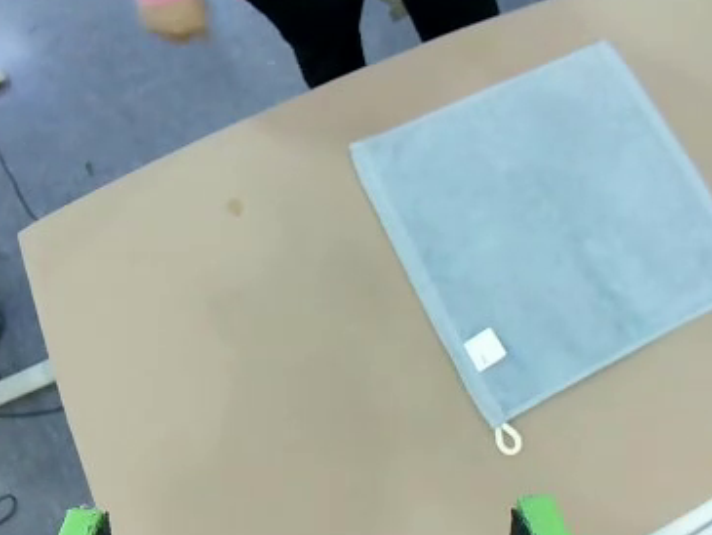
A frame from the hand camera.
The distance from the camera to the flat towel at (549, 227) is 0.734m.
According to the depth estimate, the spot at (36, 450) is 1.607m from the camera.
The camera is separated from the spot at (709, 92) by 0.777m.
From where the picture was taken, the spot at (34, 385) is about 1.630m away.
